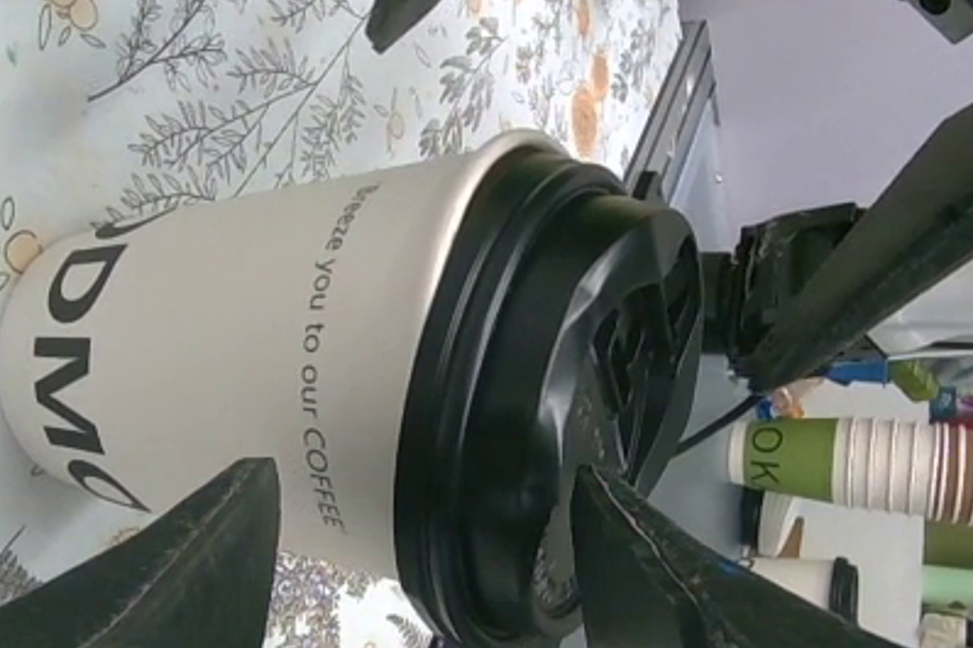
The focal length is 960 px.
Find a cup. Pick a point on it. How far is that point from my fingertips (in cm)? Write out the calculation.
Where the fingertips would meet: pixel (424, 484), depth ≈ 14.9 cm
Cup: pixel (433, 336), depth ≈ 13.8 cm
Forward = object depth - fingertip depth = 13.8 - 14.9 = -1.1 cm
Right of the fingertips ≈ 0.1 cm
Down from the fingertips ≈ -2.3 cm
Total distance = √(forward² + right² + down²) = √((-1.1)² + 0.1² + (-2.3)²) = 2.6 cm
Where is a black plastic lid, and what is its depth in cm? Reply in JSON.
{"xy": [558, 346], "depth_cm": 13.9}
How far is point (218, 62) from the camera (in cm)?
25.9
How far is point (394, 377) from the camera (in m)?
0.14
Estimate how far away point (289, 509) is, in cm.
16.0
